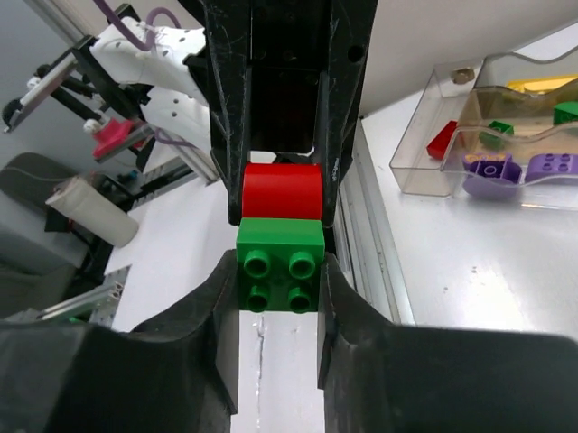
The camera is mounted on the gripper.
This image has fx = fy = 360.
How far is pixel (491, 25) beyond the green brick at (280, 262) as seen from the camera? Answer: Estimated 50.7 centimetres.
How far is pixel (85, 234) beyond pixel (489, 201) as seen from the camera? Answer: Estimated 224.3 centimetres.
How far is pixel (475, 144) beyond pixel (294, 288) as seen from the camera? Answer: Estimated 35.9 centimetres.
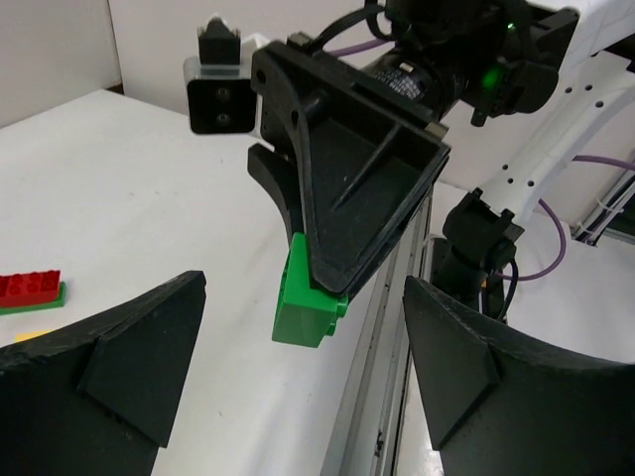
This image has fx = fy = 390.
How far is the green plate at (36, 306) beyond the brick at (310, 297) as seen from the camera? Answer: Estimated 28.9 centimetres.
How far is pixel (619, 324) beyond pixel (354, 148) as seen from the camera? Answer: Estimated 41.5 centimetres.
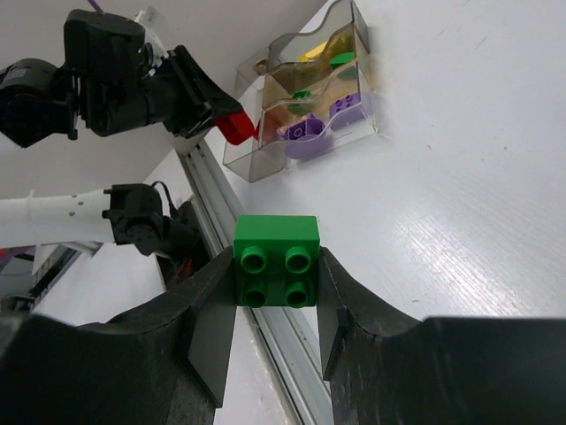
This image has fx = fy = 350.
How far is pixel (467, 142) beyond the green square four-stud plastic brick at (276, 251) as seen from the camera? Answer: Estimated 25.0 centimetres.
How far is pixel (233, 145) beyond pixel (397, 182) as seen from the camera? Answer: Estimated 15.8 centimetres.
